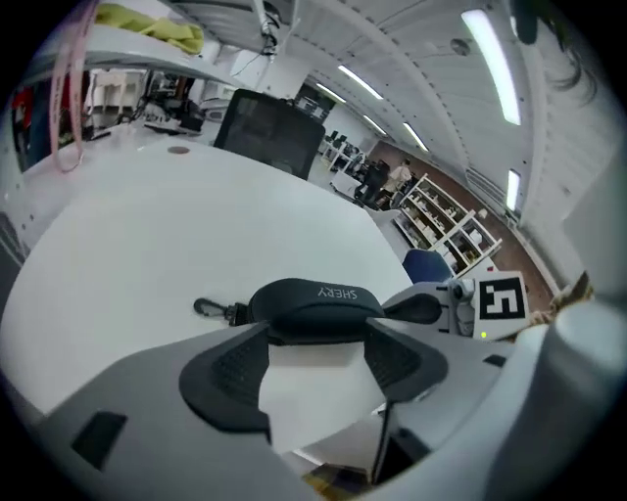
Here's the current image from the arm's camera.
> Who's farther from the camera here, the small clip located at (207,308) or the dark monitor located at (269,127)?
the dark monitor
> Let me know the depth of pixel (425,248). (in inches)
144.5 inches
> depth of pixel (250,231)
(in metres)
0.225 metres
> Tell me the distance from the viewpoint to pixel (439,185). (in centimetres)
342.7 centimetres
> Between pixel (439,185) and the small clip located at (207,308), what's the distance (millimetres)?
5367 millimetres
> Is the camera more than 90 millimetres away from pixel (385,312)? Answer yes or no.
yes
